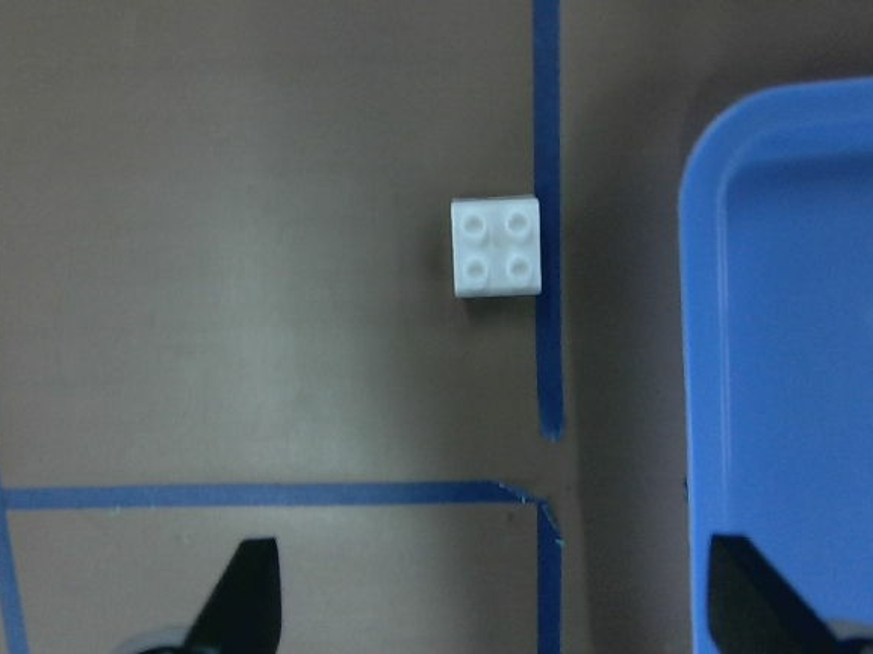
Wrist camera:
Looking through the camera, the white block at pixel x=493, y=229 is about 260 millimetres away.
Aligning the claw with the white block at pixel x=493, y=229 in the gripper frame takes 6 millimetres to the right and 70 millimetres up.
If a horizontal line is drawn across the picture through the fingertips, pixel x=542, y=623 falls below it.
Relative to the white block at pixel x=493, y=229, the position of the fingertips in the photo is lower.
